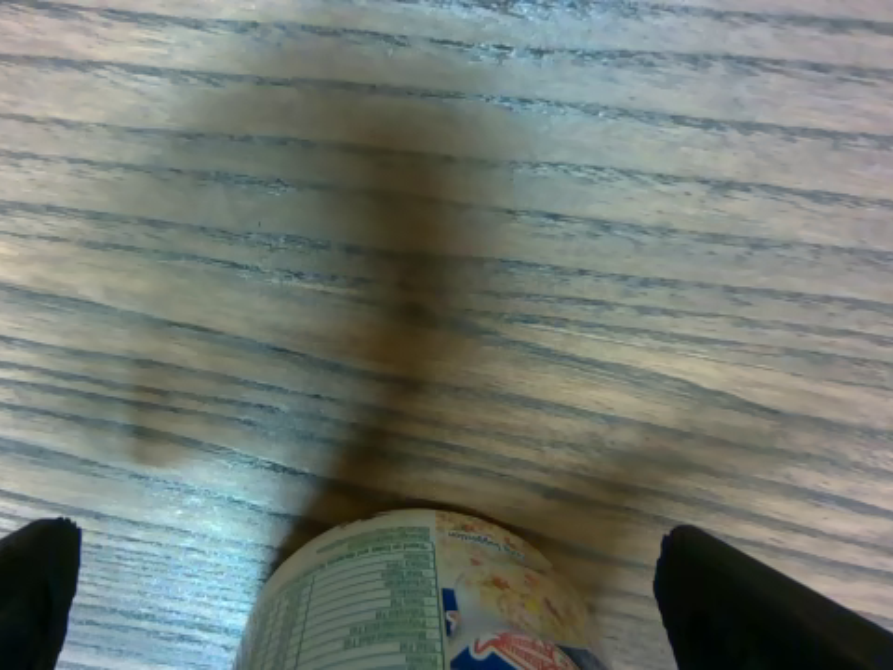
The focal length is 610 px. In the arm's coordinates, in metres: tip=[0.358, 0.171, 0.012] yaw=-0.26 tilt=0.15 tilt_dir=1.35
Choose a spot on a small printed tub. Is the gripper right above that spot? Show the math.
Small printed tub: at (421, 596)
Where the gripper would land: (369, 554)
Offset right in the picture ≈ 0.008 m
Offset up in the picture ≈ -0.001 m
Picture right, in the arm's axes = (cos(yaw), sin(yaw)) = (cos(-0.26), sin(-0.26)) = (0.966, -0.257)
Picture up, in the arm's axes = (-sin(yaw), cos(yaw)) = (0.257, 0.966)
Move = offset right · picture right + offset up · picture up = 0.008 · (0.966, -0.257) + (-0.001) · (0.257, 0.966) = (0.007, -0.003) m
Target = tip + move = (0.358, 0.171) + (0.007, -0.003) = (0.365, 0.168) m
Distance to move = √(0.007² + (-0.003)²) = 0.008 m
Lined up (within 0.02 m)? 0.008 < 0.02, so yes
